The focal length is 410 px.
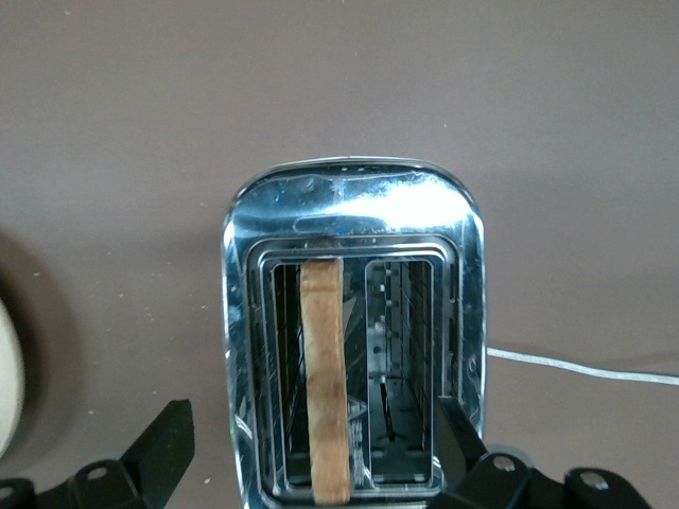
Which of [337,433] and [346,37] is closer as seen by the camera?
[337,433]

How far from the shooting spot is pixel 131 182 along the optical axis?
40.4 centimetres

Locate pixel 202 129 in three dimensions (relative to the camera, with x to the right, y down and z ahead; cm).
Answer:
(-13.5, -12.2, 39.6)

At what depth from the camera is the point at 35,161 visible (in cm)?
40.4

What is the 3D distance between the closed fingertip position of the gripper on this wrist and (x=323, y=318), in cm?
4.1

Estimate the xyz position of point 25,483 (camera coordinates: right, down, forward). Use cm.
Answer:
(-7.7, 5.6, 10.0)

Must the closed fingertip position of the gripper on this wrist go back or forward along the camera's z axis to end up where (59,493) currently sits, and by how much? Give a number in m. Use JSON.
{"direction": "back", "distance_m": 0.062}

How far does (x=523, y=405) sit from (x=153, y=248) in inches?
16.25

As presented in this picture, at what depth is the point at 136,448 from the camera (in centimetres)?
11.6

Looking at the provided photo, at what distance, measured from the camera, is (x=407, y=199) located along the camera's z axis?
0.220 metres

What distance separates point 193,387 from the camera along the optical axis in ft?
1.416

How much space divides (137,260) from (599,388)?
0.492 m

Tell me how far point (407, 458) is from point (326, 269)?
15.7cm

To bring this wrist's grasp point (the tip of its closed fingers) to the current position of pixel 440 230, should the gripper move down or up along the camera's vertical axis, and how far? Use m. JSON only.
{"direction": "up", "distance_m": 0.074}

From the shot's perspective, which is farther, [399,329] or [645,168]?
[645,168]

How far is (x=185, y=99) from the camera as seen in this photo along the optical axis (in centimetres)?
39.2

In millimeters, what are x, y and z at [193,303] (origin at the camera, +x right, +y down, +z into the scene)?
(-152, 49, 419)

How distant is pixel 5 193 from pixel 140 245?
14.4 centimetres

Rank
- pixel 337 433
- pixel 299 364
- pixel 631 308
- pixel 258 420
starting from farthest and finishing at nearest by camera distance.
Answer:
pixel 631 308
pixel 299 364
pixel 258 420
pixel 337 433

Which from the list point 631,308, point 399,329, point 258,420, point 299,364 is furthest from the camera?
point 631,308

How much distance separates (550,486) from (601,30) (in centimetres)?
42.4

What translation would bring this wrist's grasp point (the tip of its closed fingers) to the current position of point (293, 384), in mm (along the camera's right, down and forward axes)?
(-20, 23, 100)

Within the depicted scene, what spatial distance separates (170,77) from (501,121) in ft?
1.044

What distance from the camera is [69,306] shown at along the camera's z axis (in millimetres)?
422

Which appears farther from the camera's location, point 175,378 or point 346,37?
point 175,378

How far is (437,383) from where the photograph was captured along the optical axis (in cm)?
24.9

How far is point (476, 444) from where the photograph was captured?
0.115 meters
